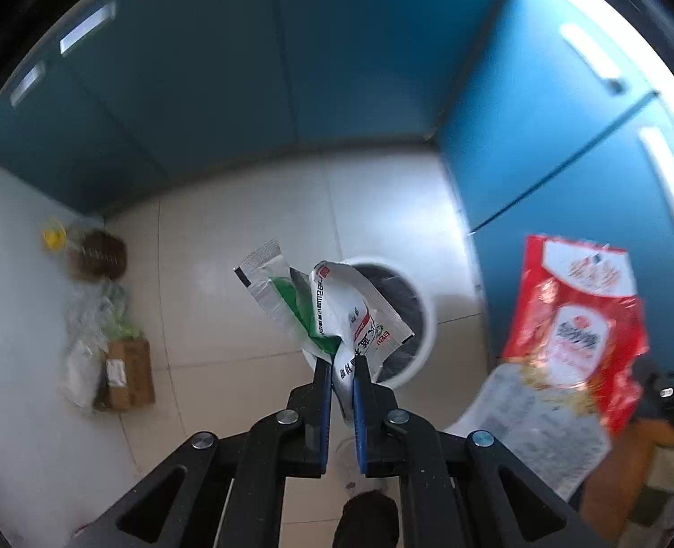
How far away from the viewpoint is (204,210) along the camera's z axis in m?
0.810

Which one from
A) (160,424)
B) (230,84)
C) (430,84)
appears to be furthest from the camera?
(160,424)

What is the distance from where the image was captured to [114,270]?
0.704m

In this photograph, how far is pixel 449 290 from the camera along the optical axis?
779 millimetres

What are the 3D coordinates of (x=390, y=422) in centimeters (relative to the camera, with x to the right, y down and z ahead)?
(1.5, 4.2, 6.9)

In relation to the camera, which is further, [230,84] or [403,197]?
[403,197]

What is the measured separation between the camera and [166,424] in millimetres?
657

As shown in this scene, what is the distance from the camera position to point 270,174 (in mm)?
841

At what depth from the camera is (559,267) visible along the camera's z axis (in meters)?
0.159

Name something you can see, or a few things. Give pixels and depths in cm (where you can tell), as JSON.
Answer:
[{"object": "cardboard box", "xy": [127, 381], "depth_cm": 55.8}, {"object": "round white trash bin", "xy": [422, 332], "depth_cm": 48.2}, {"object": "oil bottle", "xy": [86, 251]}]

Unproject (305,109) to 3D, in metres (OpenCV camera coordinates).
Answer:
(-0.077, -0.408, 0.589)

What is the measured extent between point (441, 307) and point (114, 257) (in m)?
1.068

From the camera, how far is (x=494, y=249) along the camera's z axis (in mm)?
564

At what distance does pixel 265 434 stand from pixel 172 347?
0.834m

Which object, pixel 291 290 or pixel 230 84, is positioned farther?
pixel 230 84

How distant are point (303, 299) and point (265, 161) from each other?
816mm

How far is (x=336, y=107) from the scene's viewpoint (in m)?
0.599

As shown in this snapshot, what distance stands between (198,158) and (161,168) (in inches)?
4.88
